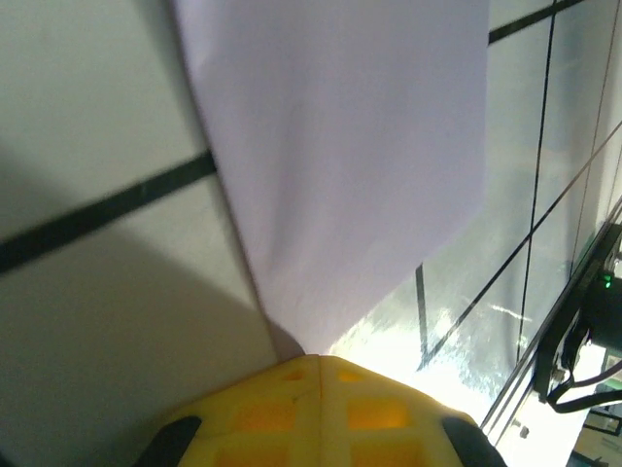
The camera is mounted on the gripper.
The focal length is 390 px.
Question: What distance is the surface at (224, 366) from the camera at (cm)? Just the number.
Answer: 7.5

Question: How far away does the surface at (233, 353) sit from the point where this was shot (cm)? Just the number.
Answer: 7.6

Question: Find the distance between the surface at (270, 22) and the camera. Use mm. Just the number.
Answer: 63

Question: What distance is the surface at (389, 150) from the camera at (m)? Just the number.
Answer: 0.095

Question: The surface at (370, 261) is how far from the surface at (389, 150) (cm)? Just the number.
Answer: 2.9

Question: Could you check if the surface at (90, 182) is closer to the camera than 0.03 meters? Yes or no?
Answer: No.

